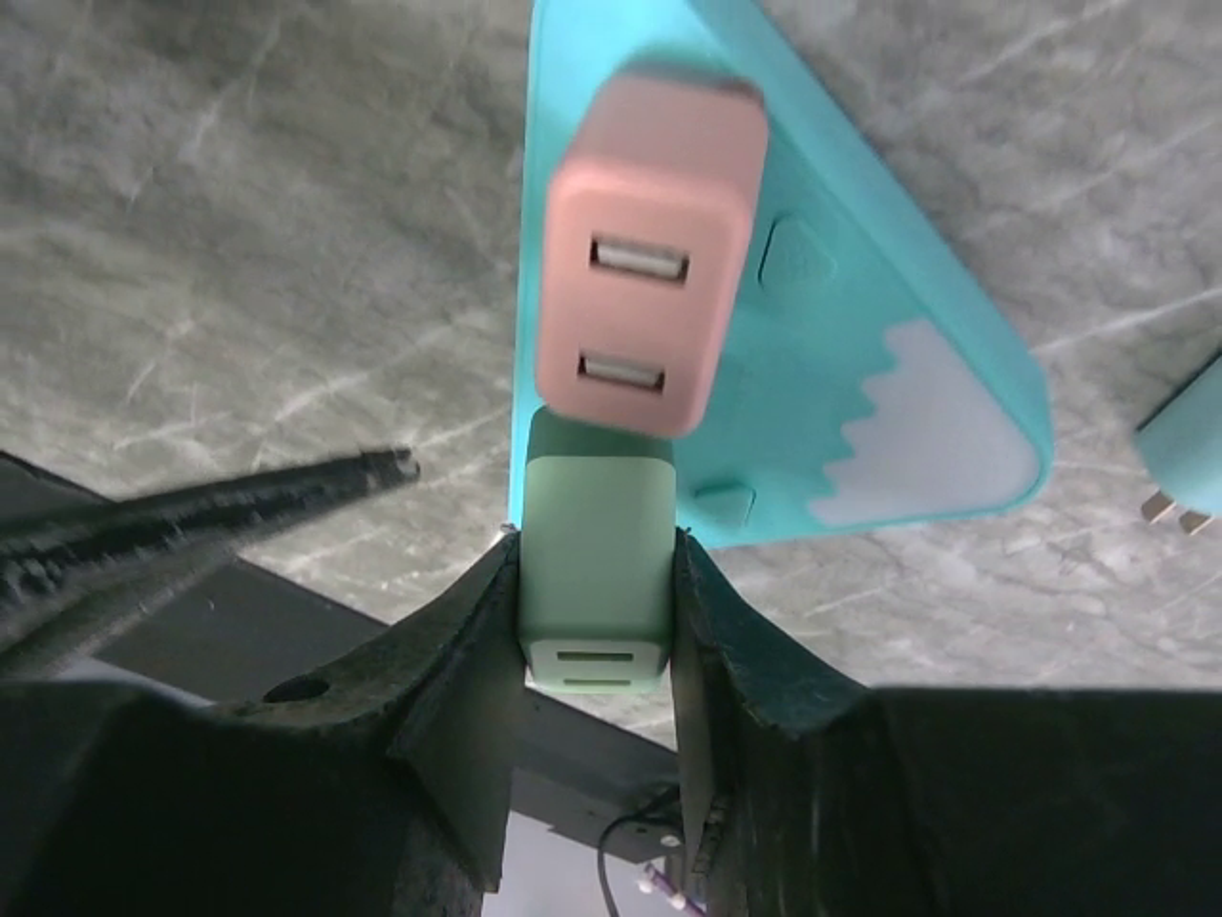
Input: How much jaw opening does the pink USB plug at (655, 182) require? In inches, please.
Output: 1.0
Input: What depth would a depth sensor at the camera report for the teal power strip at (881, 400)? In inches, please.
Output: 5.9
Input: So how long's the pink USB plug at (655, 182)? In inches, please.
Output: 2.0
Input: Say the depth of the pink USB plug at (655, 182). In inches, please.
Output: 3.5
